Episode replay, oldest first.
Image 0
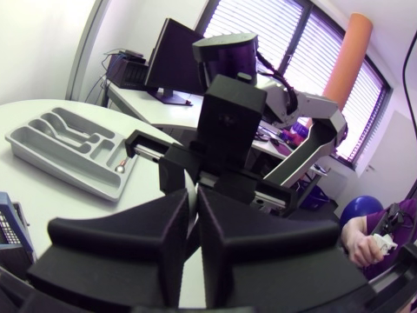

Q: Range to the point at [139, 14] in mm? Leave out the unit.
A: 1593
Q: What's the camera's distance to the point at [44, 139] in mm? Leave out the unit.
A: 391
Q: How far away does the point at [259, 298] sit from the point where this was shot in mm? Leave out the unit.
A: 30
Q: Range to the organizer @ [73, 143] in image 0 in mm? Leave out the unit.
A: 481
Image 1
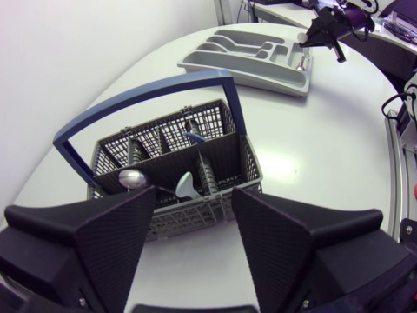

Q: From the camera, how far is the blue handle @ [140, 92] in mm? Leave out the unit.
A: 163
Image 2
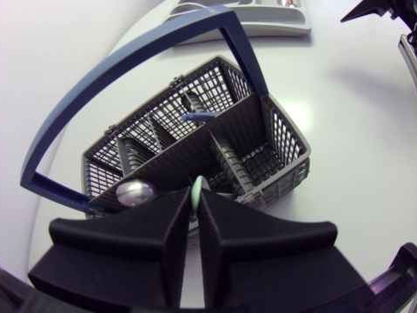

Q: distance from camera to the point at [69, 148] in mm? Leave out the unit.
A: 447
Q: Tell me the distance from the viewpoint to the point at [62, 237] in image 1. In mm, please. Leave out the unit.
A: 38
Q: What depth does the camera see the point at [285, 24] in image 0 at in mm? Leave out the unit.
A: 1936
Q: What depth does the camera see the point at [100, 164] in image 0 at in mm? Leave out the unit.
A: 447
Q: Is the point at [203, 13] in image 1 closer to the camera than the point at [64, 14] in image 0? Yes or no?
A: No
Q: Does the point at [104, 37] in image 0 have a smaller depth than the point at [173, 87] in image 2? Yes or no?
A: No
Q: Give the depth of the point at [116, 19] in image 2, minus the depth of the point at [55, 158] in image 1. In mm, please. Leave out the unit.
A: 120
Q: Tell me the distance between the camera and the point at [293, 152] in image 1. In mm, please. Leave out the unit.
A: 350
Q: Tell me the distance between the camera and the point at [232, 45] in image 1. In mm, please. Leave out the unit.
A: 592
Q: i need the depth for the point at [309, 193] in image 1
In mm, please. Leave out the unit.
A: 300
